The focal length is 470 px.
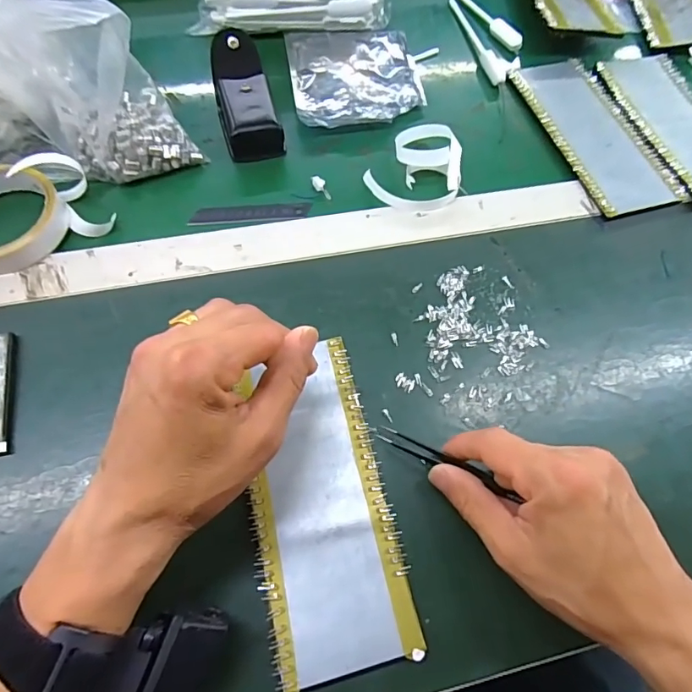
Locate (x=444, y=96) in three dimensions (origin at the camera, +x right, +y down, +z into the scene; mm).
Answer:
(98, -248, 470)

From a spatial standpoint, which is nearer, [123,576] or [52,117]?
[123,576]

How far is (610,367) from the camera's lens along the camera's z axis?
0.355m

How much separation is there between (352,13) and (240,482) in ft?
1.559

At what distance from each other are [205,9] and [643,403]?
1.752 ft

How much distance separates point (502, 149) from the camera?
1.455ft

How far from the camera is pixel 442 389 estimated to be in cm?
33.8

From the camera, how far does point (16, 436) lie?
307 mm

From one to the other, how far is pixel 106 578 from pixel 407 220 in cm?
32.4

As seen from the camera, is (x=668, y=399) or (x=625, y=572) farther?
(x=668, y=399)

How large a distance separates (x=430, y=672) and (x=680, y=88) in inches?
22.95

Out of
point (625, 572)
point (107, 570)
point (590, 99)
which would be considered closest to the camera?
point (107, 570)

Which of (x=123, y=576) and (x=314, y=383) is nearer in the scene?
(x=123, y=576)

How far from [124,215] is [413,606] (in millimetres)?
363

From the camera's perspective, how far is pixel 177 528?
8.58 inches

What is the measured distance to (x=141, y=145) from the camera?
1.262 ft

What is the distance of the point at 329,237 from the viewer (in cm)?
38.8

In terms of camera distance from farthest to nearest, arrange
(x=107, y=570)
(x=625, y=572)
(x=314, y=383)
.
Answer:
1. (x=314, y=383)
2. (x=625, y=572)
3. (x=107, y=570)

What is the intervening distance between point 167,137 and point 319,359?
0.233 metres

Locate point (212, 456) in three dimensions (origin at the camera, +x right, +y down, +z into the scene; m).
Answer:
(-0.060, 0.050, 0.213)

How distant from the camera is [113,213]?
15.40 inches

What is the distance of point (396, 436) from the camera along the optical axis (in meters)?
0.317

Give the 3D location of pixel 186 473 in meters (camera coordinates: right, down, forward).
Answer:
(-0.070, 0.056, 0.207)
